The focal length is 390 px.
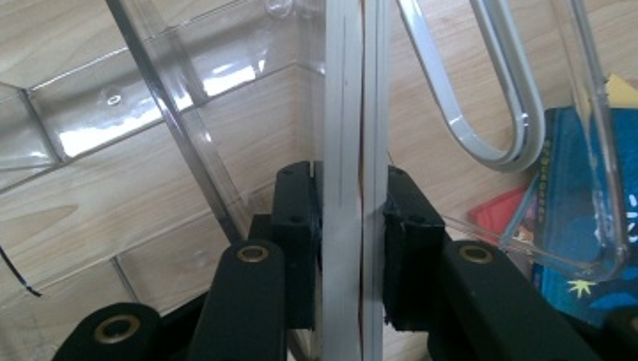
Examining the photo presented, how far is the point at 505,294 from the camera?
65mm

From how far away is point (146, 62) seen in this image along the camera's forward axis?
0.269ft

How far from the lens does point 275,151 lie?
0.714ft

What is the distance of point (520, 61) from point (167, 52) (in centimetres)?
17.3

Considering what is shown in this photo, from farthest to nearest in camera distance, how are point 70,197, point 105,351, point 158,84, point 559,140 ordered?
1. point 559,140
2. point 70,197
3. point 158,84
4. point 105,351

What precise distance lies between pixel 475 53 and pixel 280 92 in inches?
4.68

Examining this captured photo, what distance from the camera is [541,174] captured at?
0.232 m

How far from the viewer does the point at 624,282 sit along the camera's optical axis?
0.760ft

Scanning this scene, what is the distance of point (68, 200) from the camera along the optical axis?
200mm

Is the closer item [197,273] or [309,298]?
[309,298]

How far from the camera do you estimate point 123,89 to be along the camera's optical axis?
0.658 ft

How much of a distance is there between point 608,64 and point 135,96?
0.937ft

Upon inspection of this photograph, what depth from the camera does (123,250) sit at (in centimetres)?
20.7

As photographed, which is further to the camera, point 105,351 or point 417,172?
point 417,172

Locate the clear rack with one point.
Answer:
(192, 84)

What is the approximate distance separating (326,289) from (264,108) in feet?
0.485

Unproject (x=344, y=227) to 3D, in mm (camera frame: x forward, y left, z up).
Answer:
(87, -6, -11)

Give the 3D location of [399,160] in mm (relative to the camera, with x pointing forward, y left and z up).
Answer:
(231, -48, 12)
